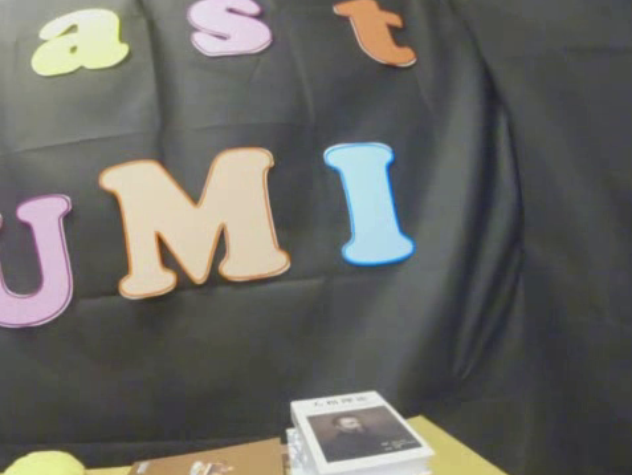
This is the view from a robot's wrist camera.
the depth at the spot at 217,340?
A: 47.3 centimeters
B: 184.1 centimeters
C: 363.3 centimeters
D: 93.3 centimeters
D
How much distance separates the camera from the spot at 367,378?
A: 98.2 centimeters
B: 61.6 centimeters
C: 156.6 centimeters
A
Guess how far the spot at 11,57 is from the lens.
A: 88.4 centimeters
B: 51.5 centimeters
C: 17.5 centimeters
D: 30.0 centimeters
A
In the actual world, the spot at 480,365 is how far from the spot at 11,57?
A: 96.6 centimeters
B: 154.6 centimeters
B
how far is it the spot at 367,378 to the spot at 378,337
A: 22.9 centimeters
B: 11.4 centimeters
B
Determine whether the spot at 378,337 or the spot at 425,473 is closer to the camera.
A: the spot at 378,337
B: the spot at 425,473
B
Determine the distance from the spot at 217,340 to the spot at 425,473.
A: 27.9 centimeters
B: 58.3 centimeters
C: 13.4 centimeters
D: 6.4 centimeters
B
